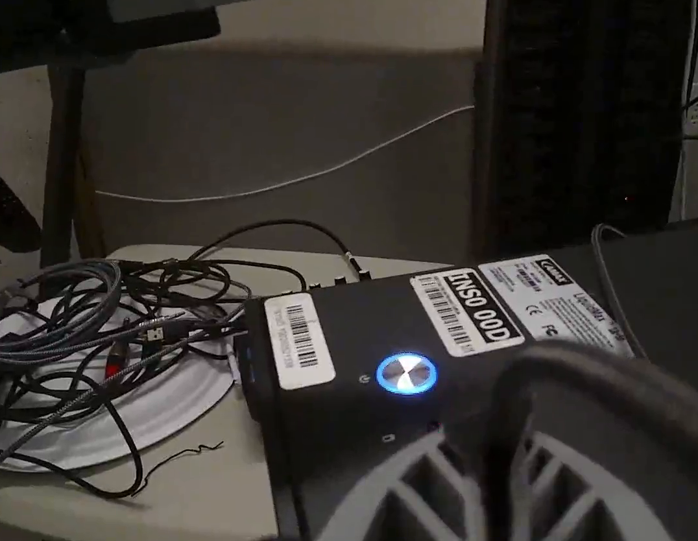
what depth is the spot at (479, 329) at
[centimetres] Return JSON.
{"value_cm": 20.3}
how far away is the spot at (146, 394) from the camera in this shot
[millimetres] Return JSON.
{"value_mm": 517}
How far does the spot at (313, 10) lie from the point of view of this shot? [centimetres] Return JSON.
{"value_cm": 66.6}
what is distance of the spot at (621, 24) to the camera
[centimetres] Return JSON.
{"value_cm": 88.9}
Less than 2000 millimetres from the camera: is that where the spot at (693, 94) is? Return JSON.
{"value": true}
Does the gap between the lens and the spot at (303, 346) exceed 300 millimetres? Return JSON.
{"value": false}
